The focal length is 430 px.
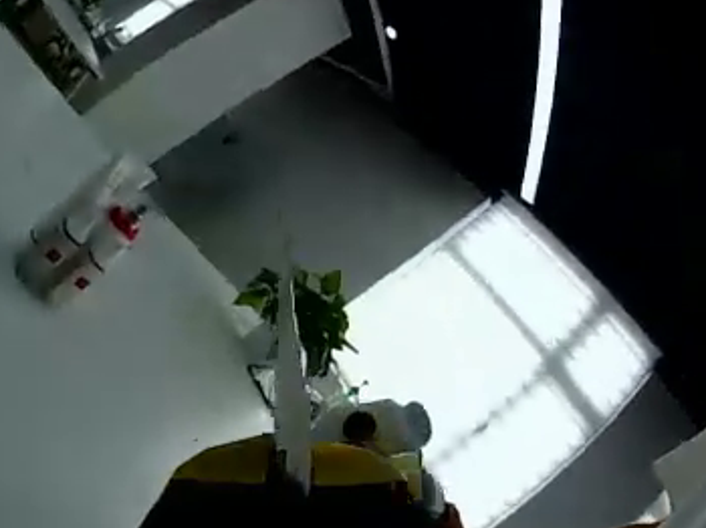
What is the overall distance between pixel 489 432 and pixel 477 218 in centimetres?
149.0

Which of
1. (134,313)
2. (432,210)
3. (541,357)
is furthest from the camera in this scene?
(432,210)

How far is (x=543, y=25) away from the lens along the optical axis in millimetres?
1588

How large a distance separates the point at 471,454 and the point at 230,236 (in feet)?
7.374

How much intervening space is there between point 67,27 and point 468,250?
2963 millimetres

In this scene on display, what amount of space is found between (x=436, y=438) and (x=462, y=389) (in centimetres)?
33.9

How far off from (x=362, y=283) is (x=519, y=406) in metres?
1.326

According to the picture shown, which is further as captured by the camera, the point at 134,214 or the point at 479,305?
the point at 479,305

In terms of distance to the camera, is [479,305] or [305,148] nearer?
[479,305]

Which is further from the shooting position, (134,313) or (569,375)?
(569,375)

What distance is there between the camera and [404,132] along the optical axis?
3382 mm

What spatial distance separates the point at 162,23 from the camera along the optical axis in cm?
250.1

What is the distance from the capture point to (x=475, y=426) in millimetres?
2420

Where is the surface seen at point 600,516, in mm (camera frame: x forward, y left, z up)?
(2076, -1684, -1634)

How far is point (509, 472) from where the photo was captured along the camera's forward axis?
2.267 meters

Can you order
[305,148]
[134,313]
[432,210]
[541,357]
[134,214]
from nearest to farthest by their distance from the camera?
[134,214]
[134,313]
[541,357]
[432,210]
[305,148]

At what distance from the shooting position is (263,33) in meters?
2.603

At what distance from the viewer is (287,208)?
315.6cm

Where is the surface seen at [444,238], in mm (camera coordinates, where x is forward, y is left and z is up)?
(2958, -649, 170)

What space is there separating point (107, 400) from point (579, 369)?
2814mm

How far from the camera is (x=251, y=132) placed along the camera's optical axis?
138.79 inches

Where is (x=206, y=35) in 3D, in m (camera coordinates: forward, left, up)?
(2.365, 0.907, 1.491)

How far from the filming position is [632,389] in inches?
94.10
